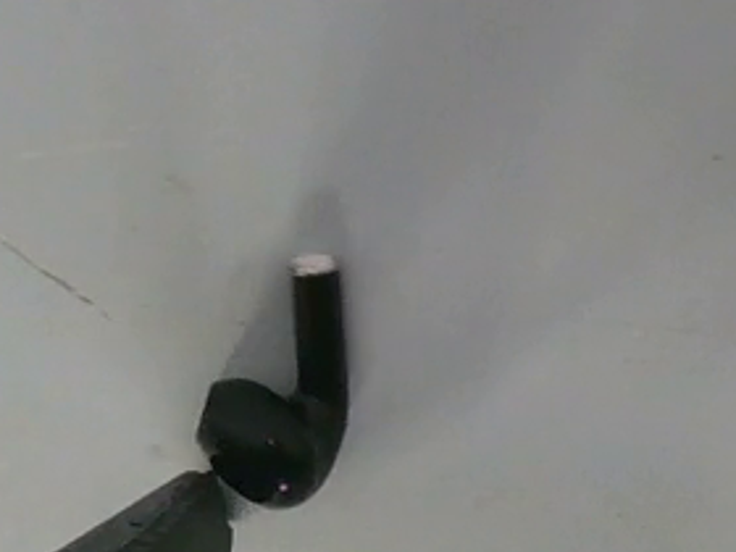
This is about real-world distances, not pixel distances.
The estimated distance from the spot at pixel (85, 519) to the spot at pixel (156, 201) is 4.5 centimeters.
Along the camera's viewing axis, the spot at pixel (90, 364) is 14.7 centimeters out.
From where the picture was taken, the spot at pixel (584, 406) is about 15.1 centimeters away.
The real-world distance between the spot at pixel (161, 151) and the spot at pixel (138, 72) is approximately 0.9 centimeters.
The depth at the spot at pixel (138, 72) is 13.6 centimeters.
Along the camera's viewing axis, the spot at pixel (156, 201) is 14.1 centimeters out.
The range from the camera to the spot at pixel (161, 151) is 13.9 centimeters.
